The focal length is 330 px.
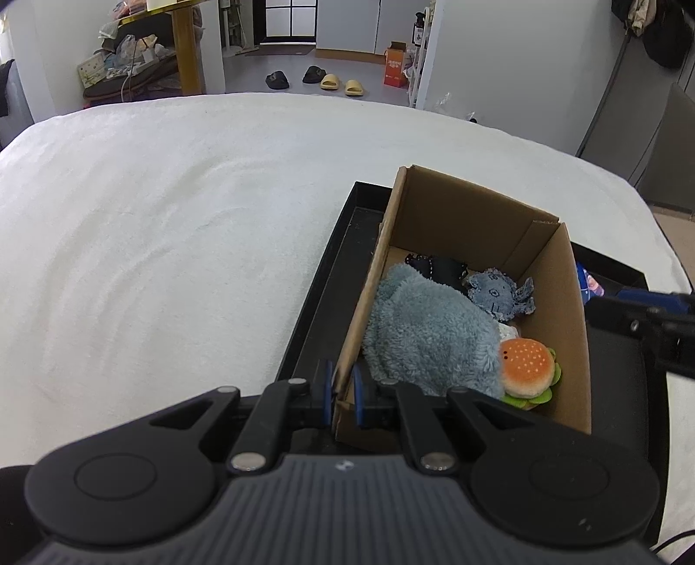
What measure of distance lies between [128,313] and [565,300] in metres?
0.397

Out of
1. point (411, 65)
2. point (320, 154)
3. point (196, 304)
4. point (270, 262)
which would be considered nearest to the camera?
point (196, 304)

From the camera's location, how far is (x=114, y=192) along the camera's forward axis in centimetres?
39.1

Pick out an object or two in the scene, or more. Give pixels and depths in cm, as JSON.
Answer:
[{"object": "white bed", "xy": [153, 243], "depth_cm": 33.3}, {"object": "black tray", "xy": [321, 295], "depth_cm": 29.6}, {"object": "burger plush", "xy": [528, 365], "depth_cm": 19.6}, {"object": "orange box", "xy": [396, 65], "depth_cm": 173.5}, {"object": "cardboard box", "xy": [474, 208], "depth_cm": 26.4}, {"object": "fluffy grey-blue cloth", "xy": [431, 330], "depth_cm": 19.7}]

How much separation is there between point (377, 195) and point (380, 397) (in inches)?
11.56

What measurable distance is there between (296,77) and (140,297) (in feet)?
7.084

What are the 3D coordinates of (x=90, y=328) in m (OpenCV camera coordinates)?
(-0.264, 0.040, 0.259)

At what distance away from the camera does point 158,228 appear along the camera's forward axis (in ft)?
1.142

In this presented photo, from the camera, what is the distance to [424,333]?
19.8 centimetres

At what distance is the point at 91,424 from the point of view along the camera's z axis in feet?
0.669

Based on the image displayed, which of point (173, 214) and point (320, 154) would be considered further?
point (320, 154)

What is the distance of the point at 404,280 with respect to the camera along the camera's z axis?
0.241 m

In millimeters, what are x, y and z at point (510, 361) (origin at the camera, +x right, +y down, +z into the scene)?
(117, 51, 202)

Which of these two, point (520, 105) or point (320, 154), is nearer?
point (320, 154)

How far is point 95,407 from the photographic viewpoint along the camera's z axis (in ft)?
0.701

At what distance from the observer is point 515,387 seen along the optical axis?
18.9 cm

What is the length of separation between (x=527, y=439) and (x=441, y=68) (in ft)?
5.416

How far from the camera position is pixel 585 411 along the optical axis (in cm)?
14.9
